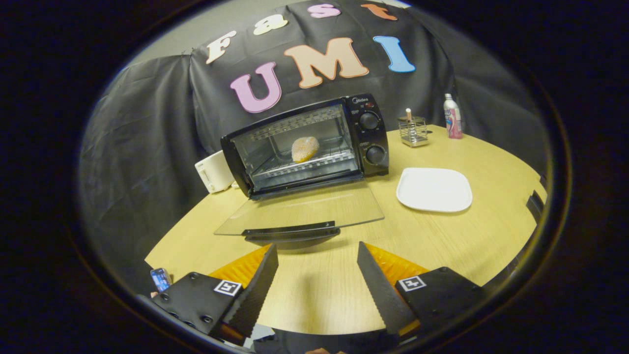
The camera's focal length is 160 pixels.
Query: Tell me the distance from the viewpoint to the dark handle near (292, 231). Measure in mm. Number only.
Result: 174
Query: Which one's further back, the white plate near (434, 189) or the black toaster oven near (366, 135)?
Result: black toaster oven
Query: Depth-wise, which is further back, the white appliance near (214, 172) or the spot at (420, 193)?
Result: white appliance near (214, 172)
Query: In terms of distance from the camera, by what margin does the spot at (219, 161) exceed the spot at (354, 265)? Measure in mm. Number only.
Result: 384
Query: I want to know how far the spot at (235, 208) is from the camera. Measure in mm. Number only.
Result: 388
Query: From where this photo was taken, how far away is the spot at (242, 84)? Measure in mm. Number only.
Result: 650
